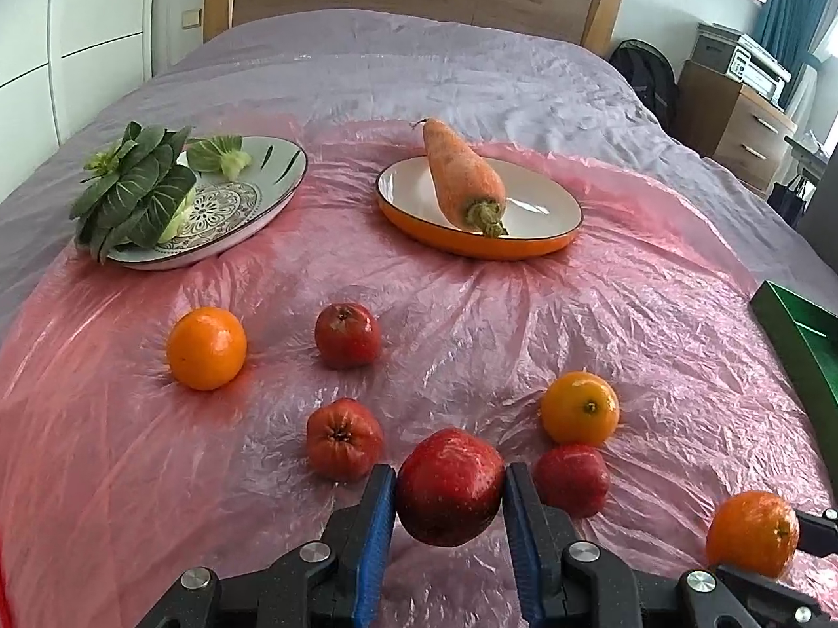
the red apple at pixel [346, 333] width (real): 3.1 cm
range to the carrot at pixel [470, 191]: 25.5 cm
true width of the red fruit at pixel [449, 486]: 3.1 cm
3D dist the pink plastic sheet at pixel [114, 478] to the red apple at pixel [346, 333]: 12.7 cm
